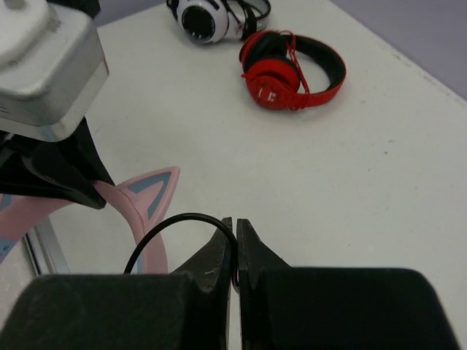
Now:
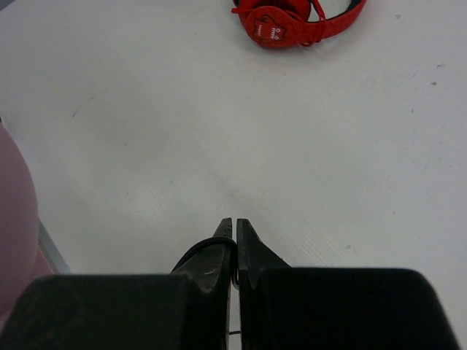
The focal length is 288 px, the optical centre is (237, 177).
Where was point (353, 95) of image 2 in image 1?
[325, 151]
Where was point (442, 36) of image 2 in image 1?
[393, 121]
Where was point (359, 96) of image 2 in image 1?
[330, 153]
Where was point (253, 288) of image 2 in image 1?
on the gripper
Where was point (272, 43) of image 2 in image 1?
[268, 103]
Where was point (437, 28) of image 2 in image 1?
[390, 115]
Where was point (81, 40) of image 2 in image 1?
[115, 76]
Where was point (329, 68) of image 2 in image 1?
[309, 129]
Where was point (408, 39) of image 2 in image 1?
[369, 118]
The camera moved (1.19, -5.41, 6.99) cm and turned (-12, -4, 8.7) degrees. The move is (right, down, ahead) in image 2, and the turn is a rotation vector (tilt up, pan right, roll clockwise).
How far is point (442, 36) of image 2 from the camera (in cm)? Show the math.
In image 1: (393, 121)
Lens distortion: small
Without the rotation = (393, 121) rotated by (12, 4, -8.7) degrees = (417, 23)
Shift in x = 417 - 442 = -25 px
Pixels from centre = 417 - 237 = 180 px
Depth = (focal length · move right - pixels from centre · move ahead) / shift = (288 · 1.19 - 180 · 6.99) / (-25) = (342.72 - 1258.2) / (-25) = -915.48 / (-25) = 36.6 cm
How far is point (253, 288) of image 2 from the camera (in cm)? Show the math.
In image 1: it moves with the camera, so can't triangulate
Estimated depth ≈ 4.2 cm
